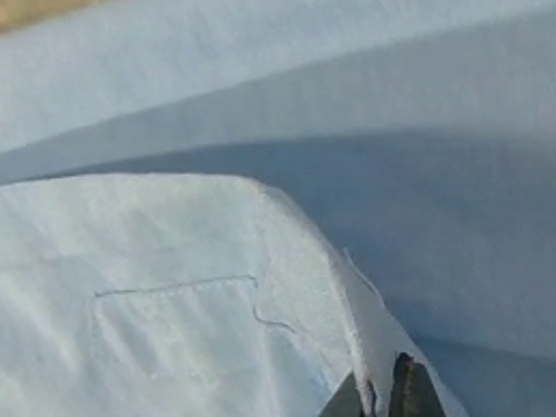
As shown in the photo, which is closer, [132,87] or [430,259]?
[430,259]

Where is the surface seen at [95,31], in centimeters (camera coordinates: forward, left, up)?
(23.4, 4.6, 4.6)

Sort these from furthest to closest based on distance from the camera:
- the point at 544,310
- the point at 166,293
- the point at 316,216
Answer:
the point at 166,293 → the point at 316,216 → the point at 544,310

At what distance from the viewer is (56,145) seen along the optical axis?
249mm

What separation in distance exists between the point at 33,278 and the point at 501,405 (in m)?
0.143

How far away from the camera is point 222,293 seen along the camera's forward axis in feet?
0.736

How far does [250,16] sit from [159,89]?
3.5 centimetres

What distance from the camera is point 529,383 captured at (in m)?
0.193

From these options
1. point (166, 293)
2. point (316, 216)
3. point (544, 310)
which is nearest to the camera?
point (544, 310)

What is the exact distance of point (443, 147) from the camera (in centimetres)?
19.0

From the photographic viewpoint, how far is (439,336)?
7.95 inches

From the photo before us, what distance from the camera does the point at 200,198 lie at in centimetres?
22.3

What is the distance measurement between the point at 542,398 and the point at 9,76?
166mm

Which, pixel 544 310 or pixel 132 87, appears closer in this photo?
pixel 544 310

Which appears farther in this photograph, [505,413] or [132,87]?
[132,87]

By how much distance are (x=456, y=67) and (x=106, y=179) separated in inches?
4.09

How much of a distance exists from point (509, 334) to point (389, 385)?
0.074 meters

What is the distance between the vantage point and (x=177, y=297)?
9.19 inches

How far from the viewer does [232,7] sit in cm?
20.9

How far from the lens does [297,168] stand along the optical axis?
0.701ft

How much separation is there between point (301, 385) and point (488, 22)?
4.00 inches

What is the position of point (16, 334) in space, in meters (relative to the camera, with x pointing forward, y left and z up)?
(0.271, 0.079, -0.039)

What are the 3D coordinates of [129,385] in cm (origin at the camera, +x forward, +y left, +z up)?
(25.3, 4.2, -5.2)
